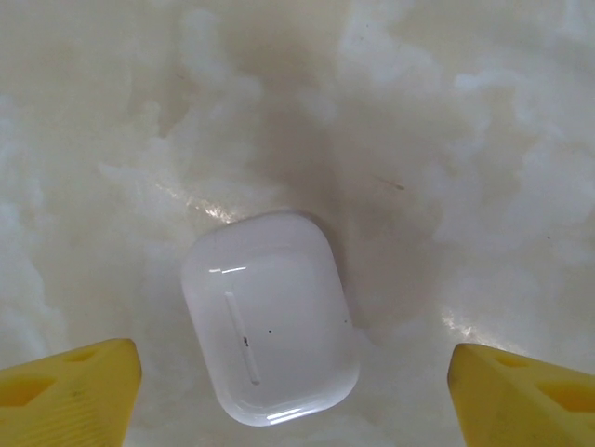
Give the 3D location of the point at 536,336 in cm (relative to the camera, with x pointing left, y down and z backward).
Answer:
(-8.0, 3.6, -11.8)

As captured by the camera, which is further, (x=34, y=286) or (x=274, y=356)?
(x=34, y=286)

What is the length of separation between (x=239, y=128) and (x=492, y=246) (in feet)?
0.291

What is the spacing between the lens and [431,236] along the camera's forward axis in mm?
116

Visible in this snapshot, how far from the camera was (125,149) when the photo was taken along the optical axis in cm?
11.7

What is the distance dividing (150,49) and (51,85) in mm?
34

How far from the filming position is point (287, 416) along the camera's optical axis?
104 millimetres

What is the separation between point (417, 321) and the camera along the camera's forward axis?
0.390 ft

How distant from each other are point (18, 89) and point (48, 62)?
0.013 metres

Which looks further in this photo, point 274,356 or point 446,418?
point 446,418

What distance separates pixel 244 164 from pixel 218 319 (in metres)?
0.048

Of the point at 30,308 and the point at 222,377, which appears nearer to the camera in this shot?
the point at 222,377

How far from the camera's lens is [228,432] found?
0.407ft

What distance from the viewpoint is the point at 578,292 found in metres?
0.116

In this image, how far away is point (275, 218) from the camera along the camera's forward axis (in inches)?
4.30

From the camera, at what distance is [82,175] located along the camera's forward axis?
0.118 meters

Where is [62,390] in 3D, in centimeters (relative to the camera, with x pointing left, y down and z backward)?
(4.1, 2.9, -6.5)
